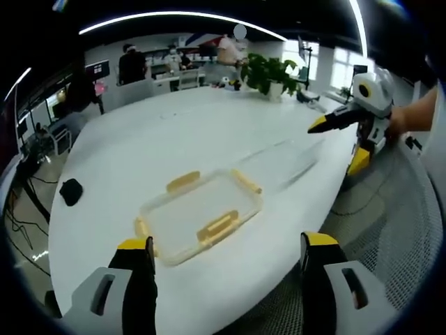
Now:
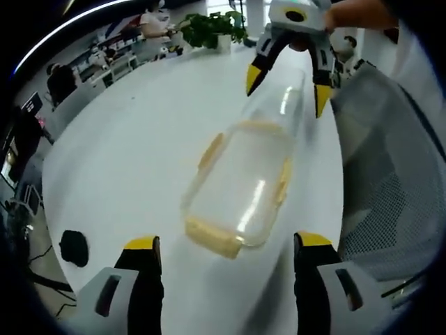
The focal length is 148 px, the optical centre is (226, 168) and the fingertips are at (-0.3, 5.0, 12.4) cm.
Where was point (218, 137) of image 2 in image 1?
[193, 173]
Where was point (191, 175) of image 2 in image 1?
[161, 192]
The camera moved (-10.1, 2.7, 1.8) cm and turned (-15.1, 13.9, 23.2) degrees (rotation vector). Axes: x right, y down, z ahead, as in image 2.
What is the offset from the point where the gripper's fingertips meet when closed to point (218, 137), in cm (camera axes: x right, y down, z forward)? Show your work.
Match in image 1: (193, 173)
Lens distortion: small
With the camera's turn undone = (193, 173) rotated by (15.1, -13.9, -23.2) degrees = (149, 155)
Disparity in x = 149 - 218 = -69 px
Pixels from centre = 149 - 226 = -77 px
Depth = (focal length × move right - pixels from centre × move ahead) / disparity = (148 × (-10.1) - (-77) × 1.8) / (-69) = (-1494.8 - (-138.6)) / (-69) = -1356.2 / (-69) = 19.7 cm
Right of the camera = (x - centre x) × depth / focal length = (218 - 226) × 19.7 / 148 = -1.1 cm
Down from the camera = (y - centre y) × depth / focal length = (137 - 168) × 19.7 / 148 = -4.1 cm
Offset = (right, down, depth) - fingertips = (-1.1, -4.1, 19.7) - (-0.3, 5.0, 12.4) = (-0.8, -9.1, 7.3) cm
Between the fingers? no
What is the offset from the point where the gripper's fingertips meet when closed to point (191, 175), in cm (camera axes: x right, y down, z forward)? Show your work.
Match in image 1: (161, 192)
Lens distortion: small
With the camera's turn undone = (161, 192) rotated by (15.1, -13.9, -23.2) degrees = (125, 188)
Disparity in x = 125 - 191 = -66 px
Pixels from centre = 125 - 226 = -101 px
Depth = (focal length × move right - pixels from centre × move ahead) / disparity = (148 × (-10.1) - (-101) × 1.8) / (-66) = (-1494.8 - (-181.8)) / (-66) = -1313 / (-66) = 19.9 cm
Right of the camera = (x - centre x) × depth / focal length = (191 - 226) × 19.9 / 148 = -4.7 cm
Down from the camera = (y - centre y) × depth / focal length = (175 - 168) × 19.9 / 148 = 0.9 cm
Offset = (right, down, depth) - fingertips = (-4.7, 0.9, 19.9) - (-0.3, 5.0, 12.4) = (-4.4, -4.1, 7.5) cm
Between the fingers? no
